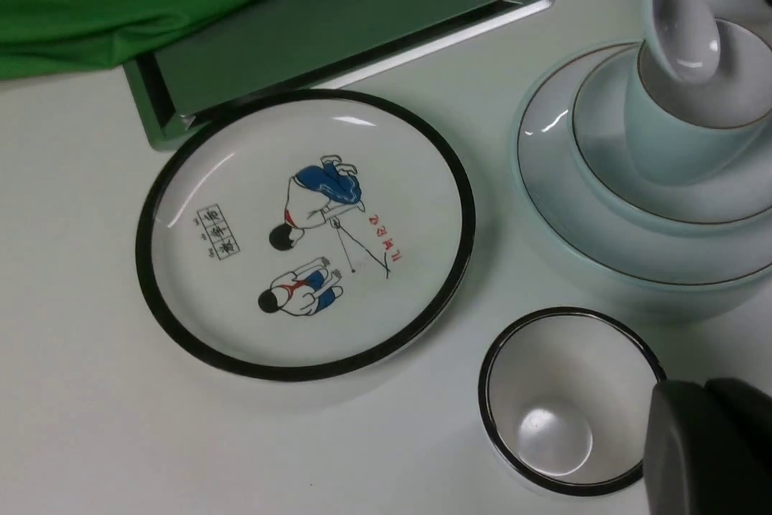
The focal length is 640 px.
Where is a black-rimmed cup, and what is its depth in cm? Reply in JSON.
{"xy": [562, 400], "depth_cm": 32.5}
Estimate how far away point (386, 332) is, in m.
0.341
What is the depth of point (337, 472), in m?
0.322
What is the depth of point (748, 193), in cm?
38.2
